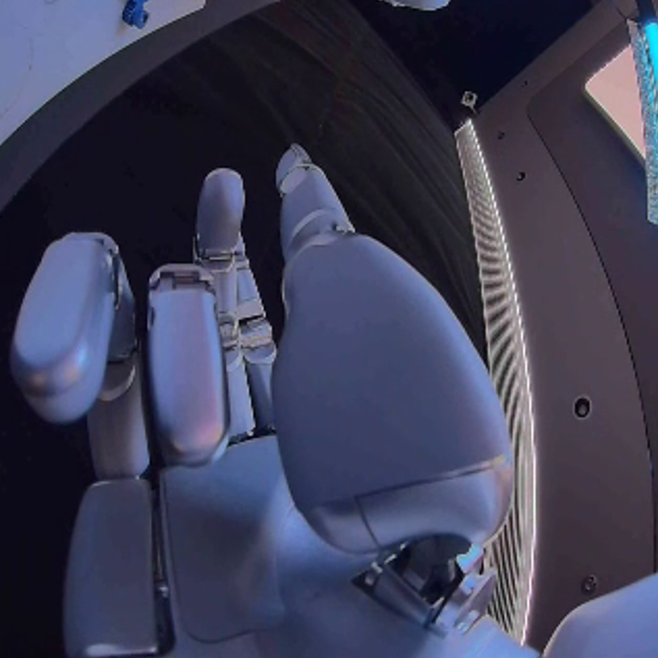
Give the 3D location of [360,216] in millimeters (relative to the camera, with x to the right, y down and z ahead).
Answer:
(131, -361, 1085)

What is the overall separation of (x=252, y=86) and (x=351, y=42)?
1170mm

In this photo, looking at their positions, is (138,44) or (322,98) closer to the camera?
(138,44)

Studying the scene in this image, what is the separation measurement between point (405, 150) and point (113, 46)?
1.683 metres

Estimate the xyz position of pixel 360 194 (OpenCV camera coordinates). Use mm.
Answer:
(139, -456, 1121)

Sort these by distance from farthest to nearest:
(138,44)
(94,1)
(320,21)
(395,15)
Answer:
(395,15), (320,21), (138,44), (94,1)

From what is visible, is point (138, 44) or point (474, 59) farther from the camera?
point (474, 59)

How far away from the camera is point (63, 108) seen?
0.148 metres

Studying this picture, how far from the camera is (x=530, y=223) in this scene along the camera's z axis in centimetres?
153.2

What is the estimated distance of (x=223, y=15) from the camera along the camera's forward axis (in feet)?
1.058

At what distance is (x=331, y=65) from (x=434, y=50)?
1.492 m

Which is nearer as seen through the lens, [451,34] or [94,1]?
[94,1]

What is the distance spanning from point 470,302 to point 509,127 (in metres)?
1.405

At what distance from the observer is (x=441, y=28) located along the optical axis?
69.16 inches

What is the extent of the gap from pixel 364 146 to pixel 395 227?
14.27 inches

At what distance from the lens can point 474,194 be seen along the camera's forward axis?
2.072 meters

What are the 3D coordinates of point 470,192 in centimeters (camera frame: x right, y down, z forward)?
(124.9, -90.0, 212.1)

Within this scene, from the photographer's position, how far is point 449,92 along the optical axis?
2.194 m

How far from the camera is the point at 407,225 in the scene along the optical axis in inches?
52.05

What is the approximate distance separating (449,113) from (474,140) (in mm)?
396

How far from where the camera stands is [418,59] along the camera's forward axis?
2.023 m

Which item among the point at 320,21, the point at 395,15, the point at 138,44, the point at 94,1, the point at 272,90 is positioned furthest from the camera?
the point at 395,15

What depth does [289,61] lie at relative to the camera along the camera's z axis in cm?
102.3
